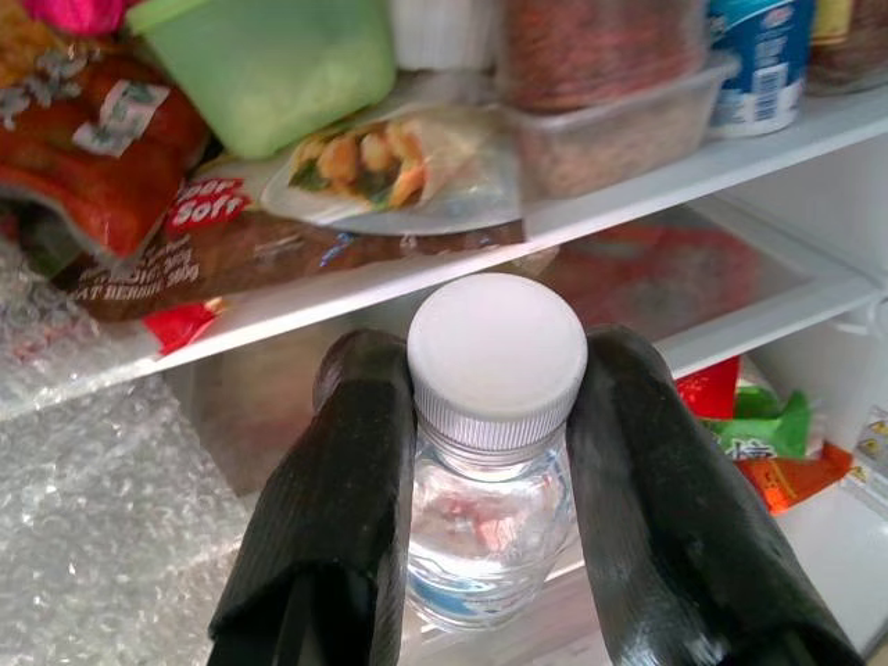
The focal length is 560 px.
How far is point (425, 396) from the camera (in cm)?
8.8
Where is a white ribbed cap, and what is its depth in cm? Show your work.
Pixel: (494, 340)
Endpoints: (497, 274), (497, 451)
Span in pixels = 451 - 274 = 177 px
True span ≈ 3.0 cm
Depth = focal length × true span / span in pixels = 560 × 3.0 / 177 = 9.5 cm
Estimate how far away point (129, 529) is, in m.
0.246
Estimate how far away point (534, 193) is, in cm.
28.4
